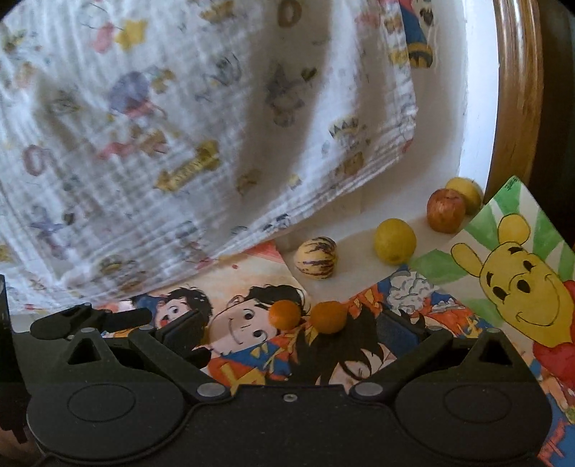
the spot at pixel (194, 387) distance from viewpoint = 56 millimetres
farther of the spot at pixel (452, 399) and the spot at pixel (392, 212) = the spot at pixel (392, 212)
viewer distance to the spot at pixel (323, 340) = 267 millimetres
